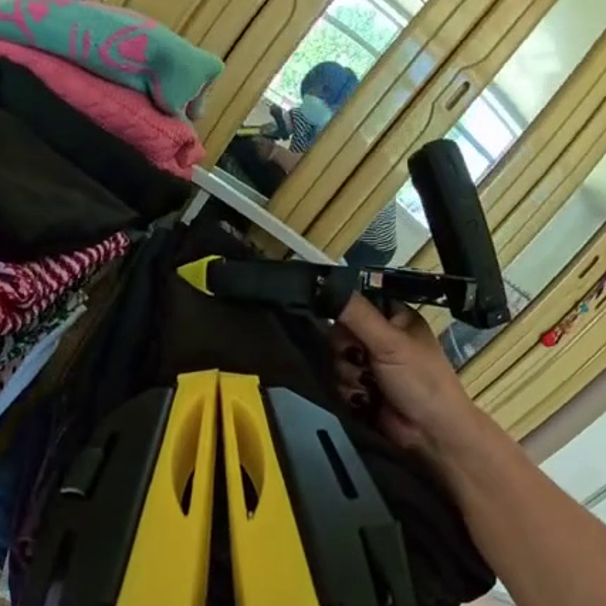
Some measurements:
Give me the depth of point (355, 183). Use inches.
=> Its depth is about 27.1 inches.
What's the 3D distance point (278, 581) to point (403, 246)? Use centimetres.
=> Roughly 78.4 centimetres.
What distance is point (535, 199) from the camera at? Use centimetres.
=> The camera is 71.5 centimetres from point (535, 199).
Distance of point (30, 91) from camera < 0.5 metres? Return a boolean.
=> True
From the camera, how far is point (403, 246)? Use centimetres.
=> Maybe 79.9 centimetres.
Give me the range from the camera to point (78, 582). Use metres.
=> Point (78, 582) sits about 0.050 metres away.
